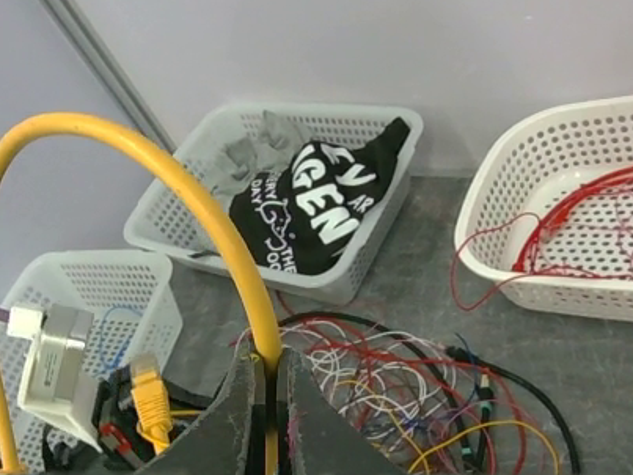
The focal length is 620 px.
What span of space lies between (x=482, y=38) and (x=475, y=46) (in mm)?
14

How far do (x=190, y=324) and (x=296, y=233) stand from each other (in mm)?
218

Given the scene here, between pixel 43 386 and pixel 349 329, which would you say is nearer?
pixel 43 386

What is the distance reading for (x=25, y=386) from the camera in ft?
1.01

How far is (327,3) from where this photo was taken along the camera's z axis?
2.314ft

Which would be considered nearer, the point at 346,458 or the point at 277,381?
the point at 346,458

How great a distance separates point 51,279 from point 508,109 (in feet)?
2.09

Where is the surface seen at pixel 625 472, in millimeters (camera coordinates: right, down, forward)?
(258, 196, 512)

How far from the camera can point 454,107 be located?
75.5 cm

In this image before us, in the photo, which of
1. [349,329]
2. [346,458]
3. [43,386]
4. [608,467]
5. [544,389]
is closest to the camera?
[346,458]

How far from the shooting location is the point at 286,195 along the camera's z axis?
0.69 m

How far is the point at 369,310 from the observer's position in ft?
2.33

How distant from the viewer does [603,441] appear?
1.754 ft

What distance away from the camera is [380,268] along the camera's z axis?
2.444 feet

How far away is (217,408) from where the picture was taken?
102 mm

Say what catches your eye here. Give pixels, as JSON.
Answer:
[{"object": "thick yellow cable", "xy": [77, 123]}]

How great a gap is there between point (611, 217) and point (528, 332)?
5.95 inches

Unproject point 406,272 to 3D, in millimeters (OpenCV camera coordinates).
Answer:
(104, 42, 728)
